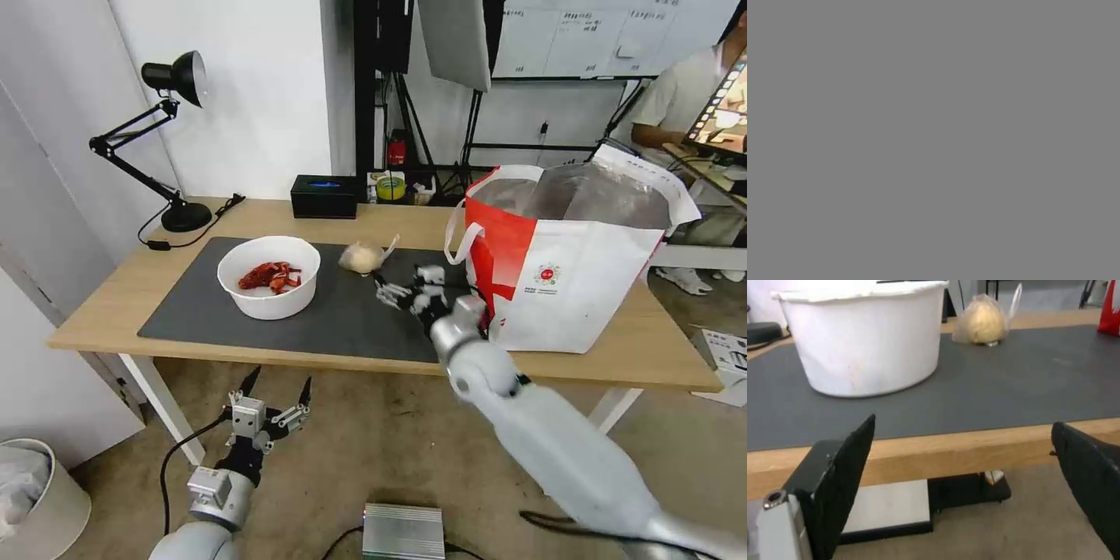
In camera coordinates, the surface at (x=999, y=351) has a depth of 43 cm.
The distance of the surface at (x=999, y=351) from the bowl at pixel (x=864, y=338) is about 26 cm.
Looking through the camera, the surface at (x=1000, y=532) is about 110 cm away.
